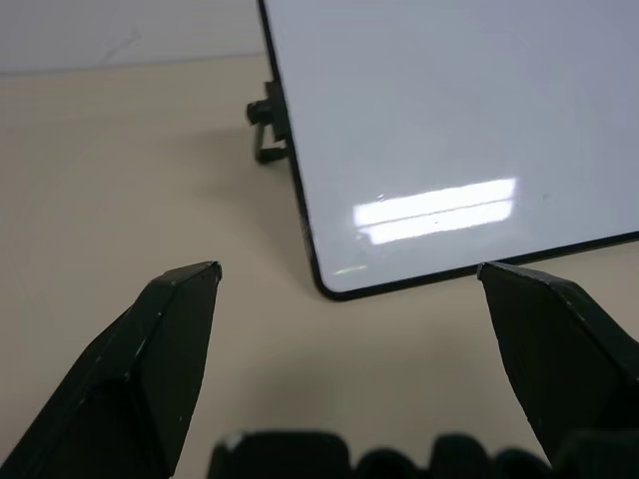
pixel <339, 182> camera depth (inches)	7.9
pixel <533, 386> depth estimate (inches)	3.1
pixel <112, 354> camera distance (inches)	2.4
